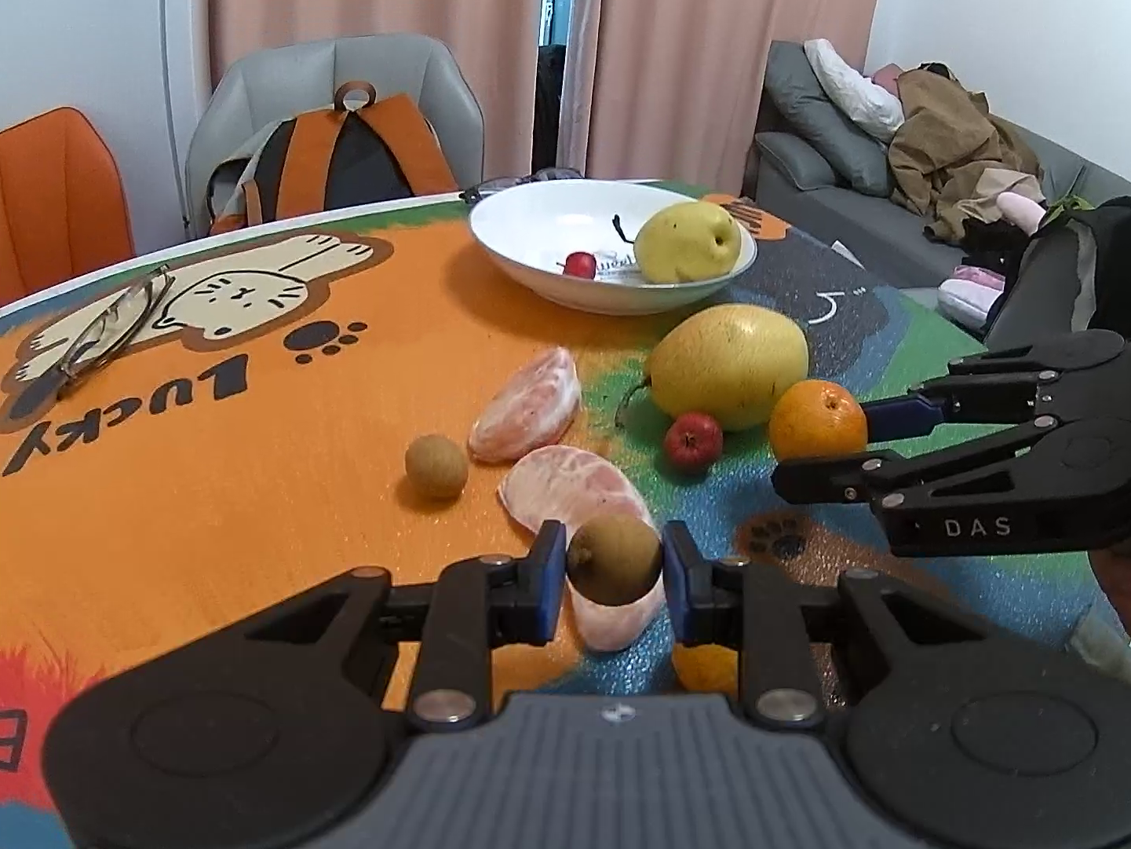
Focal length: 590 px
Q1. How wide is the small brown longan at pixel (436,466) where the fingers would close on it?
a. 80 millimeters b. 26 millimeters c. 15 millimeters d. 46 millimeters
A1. b.

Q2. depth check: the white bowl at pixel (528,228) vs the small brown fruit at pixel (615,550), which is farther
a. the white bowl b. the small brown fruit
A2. a.

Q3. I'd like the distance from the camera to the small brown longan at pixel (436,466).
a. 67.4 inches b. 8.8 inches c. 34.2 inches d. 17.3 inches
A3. b.

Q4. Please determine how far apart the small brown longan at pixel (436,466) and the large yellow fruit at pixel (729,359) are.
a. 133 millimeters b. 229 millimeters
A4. a.

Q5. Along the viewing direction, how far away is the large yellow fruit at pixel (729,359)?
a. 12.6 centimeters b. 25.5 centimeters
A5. b.

